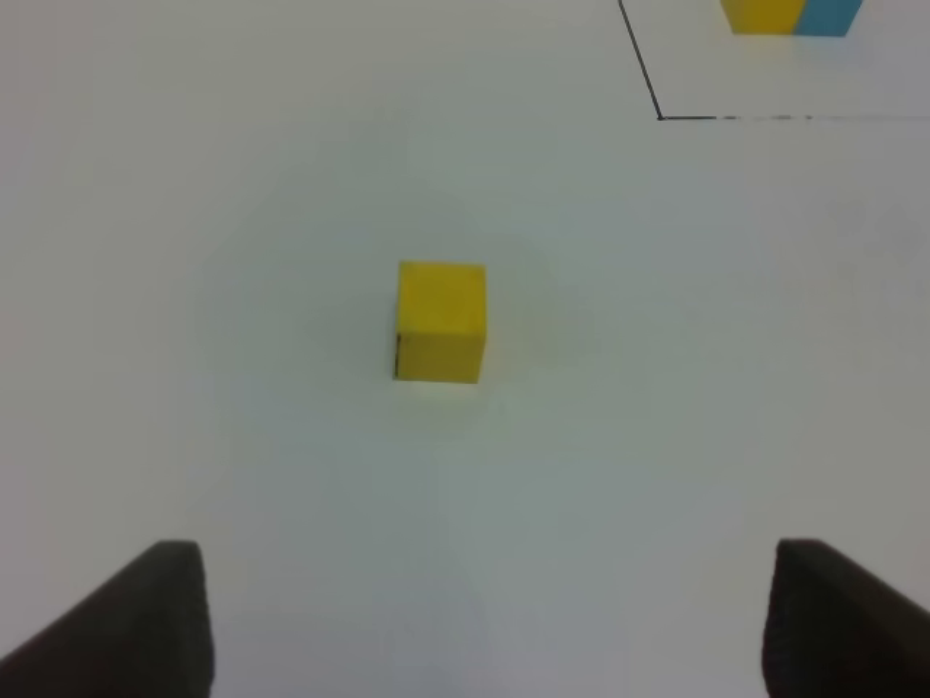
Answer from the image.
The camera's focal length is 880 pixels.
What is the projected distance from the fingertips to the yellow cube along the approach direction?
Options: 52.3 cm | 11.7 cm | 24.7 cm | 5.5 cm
24.7 cm
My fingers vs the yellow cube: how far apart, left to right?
1.6 cm to the left
